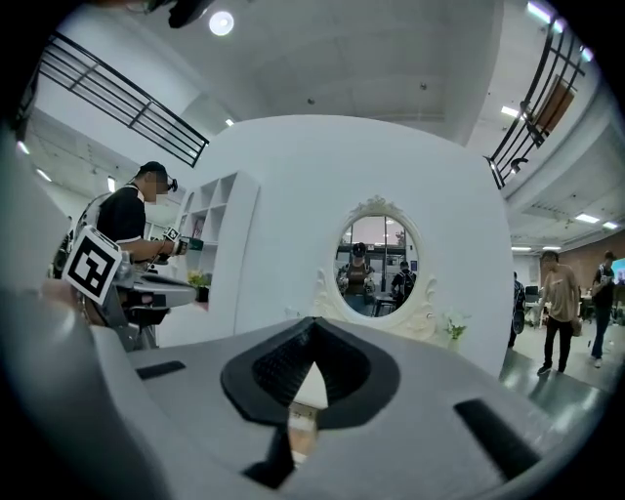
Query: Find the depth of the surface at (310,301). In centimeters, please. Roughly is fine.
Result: Depth: 85 cm.
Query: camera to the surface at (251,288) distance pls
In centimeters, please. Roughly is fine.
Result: Approximately 103 cm.
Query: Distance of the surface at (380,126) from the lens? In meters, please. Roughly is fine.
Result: The camera is 0.96 m from the surface at (380,126).
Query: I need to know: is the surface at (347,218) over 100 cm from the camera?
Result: No
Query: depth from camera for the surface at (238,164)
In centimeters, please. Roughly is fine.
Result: I'd estimate 153 cm.
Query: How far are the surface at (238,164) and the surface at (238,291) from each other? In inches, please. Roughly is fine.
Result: I get 57 in.
